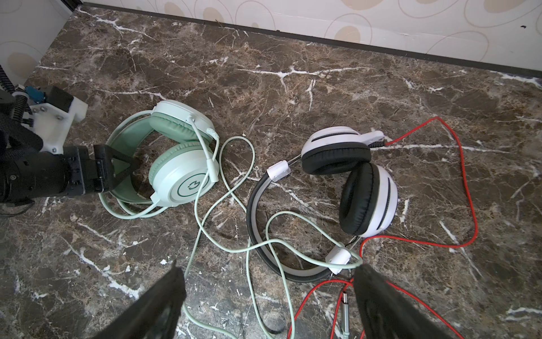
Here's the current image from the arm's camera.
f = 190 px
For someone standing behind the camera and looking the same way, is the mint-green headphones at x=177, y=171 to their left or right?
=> Left
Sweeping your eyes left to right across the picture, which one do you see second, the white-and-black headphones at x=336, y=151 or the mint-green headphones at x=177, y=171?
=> The white-and-black headphones
